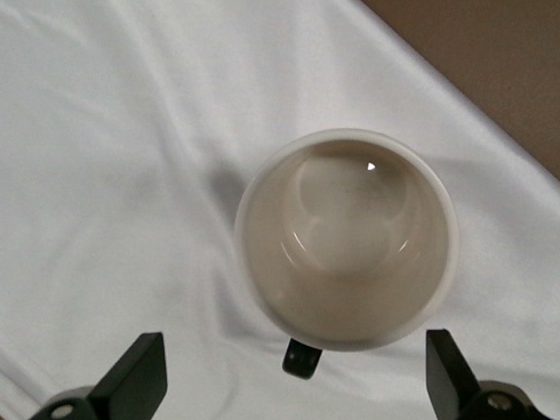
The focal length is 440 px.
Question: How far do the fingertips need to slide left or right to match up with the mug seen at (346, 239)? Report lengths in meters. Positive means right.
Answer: +0.023

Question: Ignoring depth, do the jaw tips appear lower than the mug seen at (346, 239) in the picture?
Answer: yes

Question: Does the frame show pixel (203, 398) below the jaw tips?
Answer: yes

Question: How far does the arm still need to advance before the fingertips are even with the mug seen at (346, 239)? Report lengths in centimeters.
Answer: 8.2

